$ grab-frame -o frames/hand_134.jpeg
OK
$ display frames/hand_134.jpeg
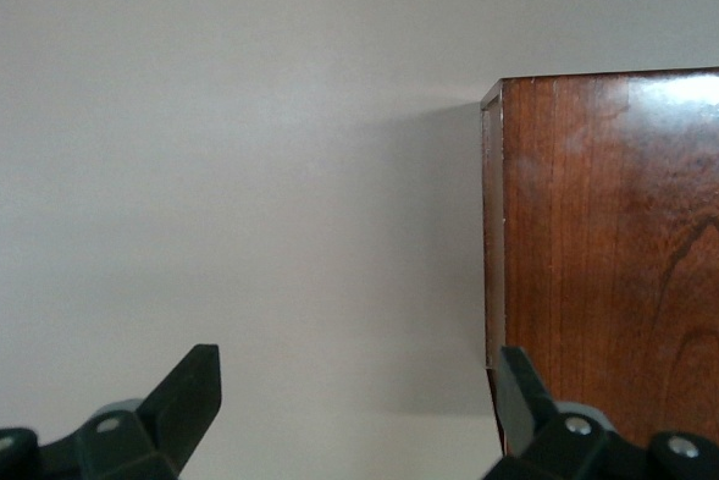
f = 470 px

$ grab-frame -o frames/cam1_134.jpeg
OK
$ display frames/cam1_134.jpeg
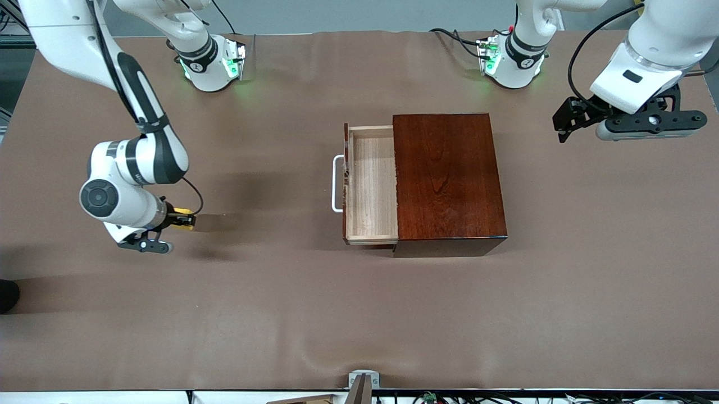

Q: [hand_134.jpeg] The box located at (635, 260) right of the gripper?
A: yes
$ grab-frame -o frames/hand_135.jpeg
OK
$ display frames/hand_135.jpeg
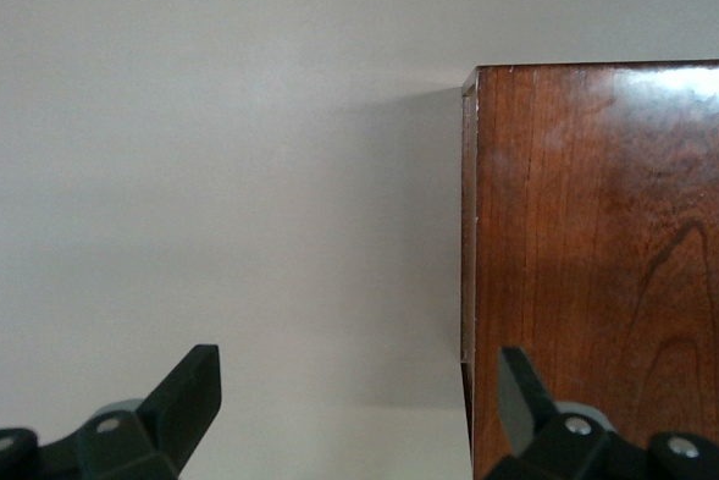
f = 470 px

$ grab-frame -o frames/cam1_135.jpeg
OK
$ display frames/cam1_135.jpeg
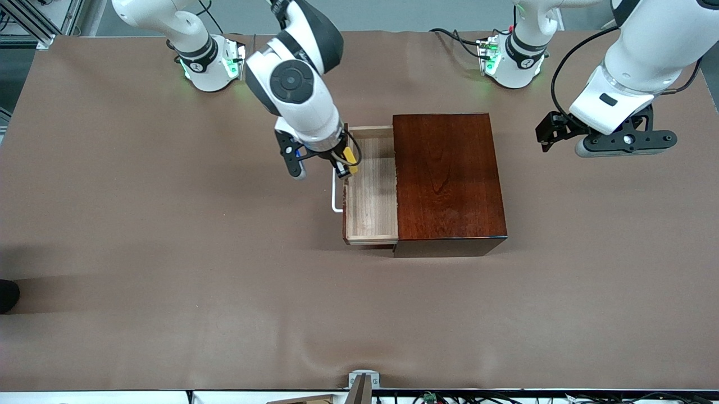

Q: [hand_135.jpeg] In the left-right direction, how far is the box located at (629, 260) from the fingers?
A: right by 19.0 centimeters
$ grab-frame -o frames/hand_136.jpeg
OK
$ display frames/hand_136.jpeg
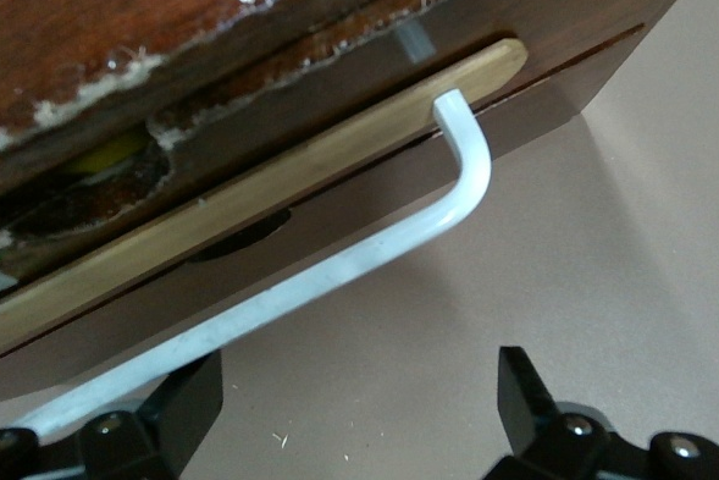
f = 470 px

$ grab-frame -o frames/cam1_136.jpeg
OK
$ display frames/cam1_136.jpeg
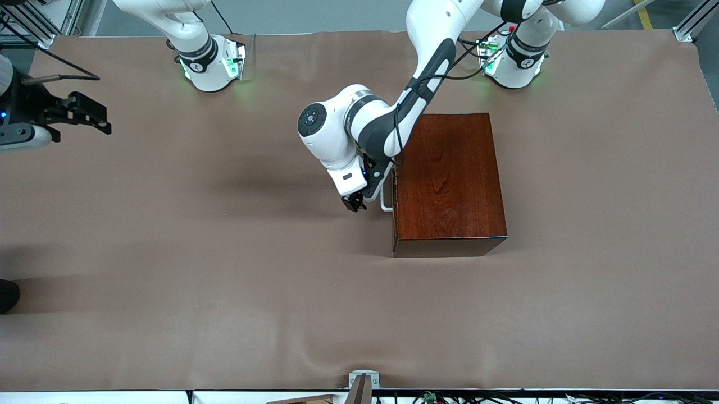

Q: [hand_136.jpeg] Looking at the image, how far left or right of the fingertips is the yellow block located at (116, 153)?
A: left by 3.8 centimeters
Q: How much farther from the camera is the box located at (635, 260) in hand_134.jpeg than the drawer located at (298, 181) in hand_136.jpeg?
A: 24.6 centimeters
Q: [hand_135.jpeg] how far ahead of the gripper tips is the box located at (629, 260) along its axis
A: about 18.8 centimeters
